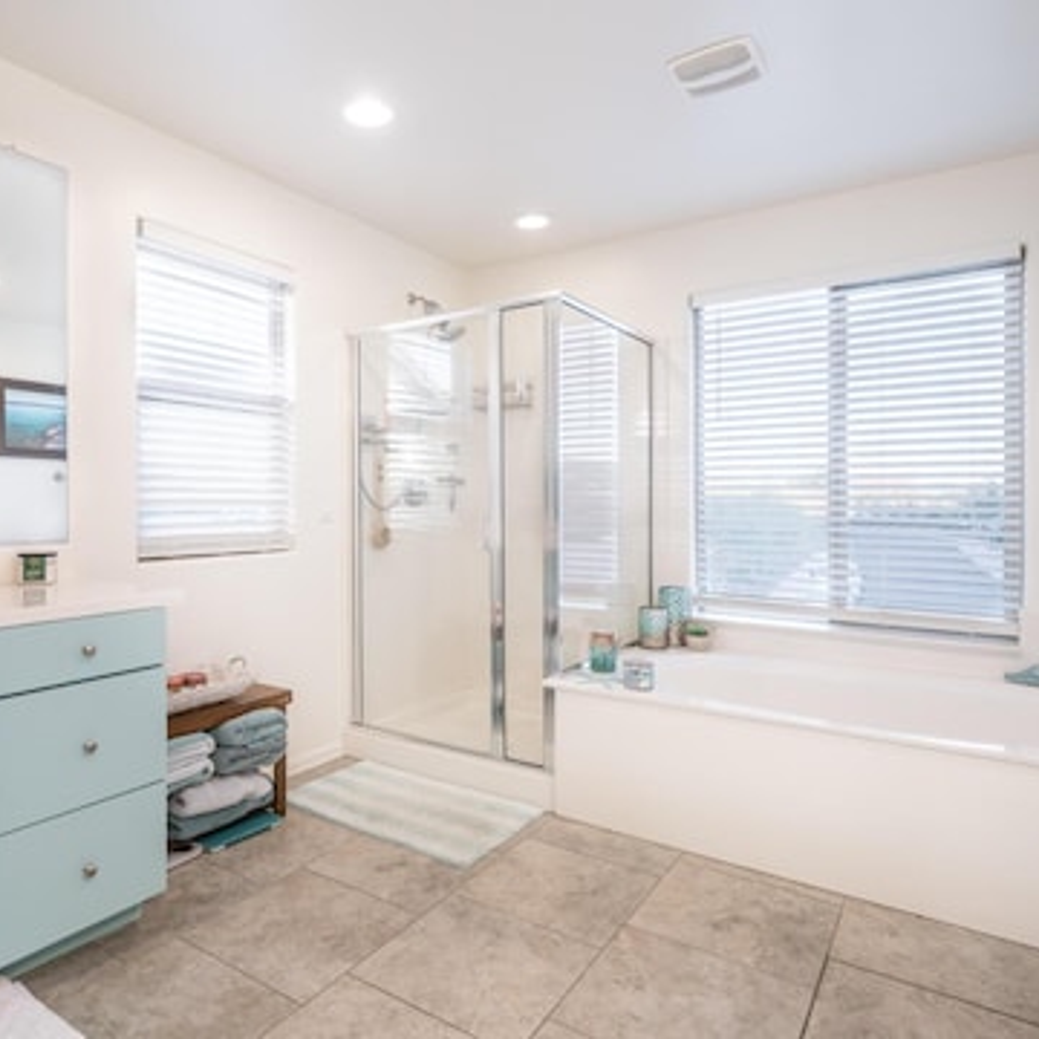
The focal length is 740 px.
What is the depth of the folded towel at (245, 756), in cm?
258.6
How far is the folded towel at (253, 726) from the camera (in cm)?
257.9
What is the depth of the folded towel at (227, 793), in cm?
249.2
